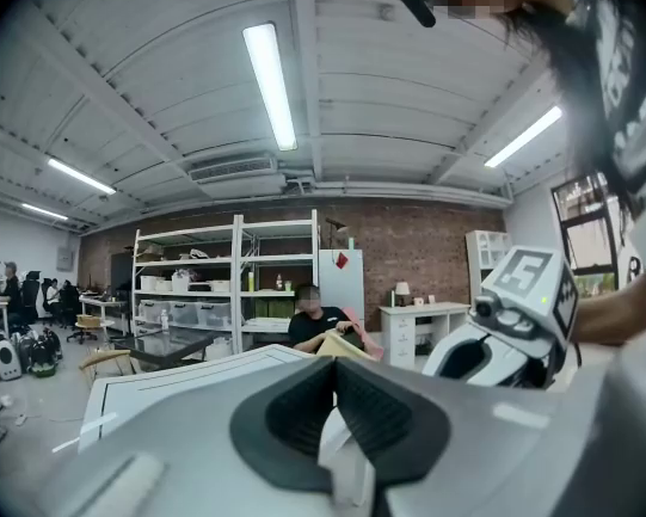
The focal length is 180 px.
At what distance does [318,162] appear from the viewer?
7.698 feet

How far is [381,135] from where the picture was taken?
207.3 centimetres

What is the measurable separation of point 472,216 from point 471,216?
0.034 meters

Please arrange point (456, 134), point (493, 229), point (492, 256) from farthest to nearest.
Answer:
point (493, 229) > point (492, 256) > point (456, 134)

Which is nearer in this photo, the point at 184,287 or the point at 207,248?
the point at 184,287

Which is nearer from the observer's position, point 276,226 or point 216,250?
point 276,226

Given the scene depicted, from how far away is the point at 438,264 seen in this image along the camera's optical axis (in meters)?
2.812

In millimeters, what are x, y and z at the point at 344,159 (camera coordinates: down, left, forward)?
(-1522, -319, 2568)

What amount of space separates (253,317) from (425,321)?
2.686 metres

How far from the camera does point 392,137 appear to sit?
2.077m

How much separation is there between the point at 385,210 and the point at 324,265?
5.211 feet

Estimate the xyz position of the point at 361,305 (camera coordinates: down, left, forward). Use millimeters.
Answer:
(564, -462, 2101)

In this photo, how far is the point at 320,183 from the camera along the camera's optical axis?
258.3 cm

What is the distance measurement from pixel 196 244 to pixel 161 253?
82.4 centimetres

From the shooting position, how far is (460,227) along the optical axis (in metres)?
2.912

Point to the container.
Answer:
[339,346]

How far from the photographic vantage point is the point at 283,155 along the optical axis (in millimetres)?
2447

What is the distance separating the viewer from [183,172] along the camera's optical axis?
218.1 cm
